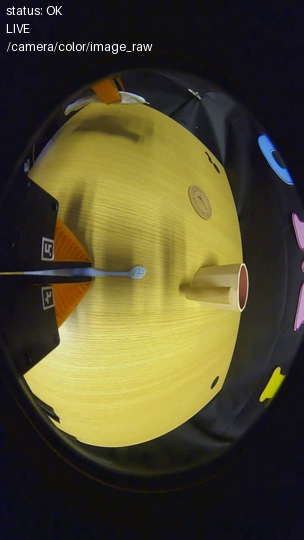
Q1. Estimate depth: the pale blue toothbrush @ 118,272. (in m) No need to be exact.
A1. 0.16m

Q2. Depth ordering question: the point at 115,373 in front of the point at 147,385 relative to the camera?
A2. yes

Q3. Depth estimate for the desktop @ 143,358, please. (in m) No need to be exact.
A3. 0.17m

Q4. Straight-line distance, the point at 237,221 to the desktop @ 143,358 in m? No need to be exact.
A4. 0.59m

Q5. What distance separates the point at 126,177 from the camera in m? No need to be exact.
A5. 0.17m

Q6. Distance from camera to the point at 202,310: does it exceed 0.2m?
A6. yes

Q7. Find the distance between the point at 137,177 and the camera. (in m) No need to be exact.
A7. 0.18m

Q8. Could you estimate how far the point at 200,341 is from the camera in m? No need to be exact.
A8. 0.24m

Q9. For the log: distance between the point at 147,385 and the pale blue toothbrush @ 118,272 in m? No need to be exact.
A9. 0.20m

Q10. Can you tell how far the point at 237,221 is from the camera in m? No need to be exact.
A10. 0.41m

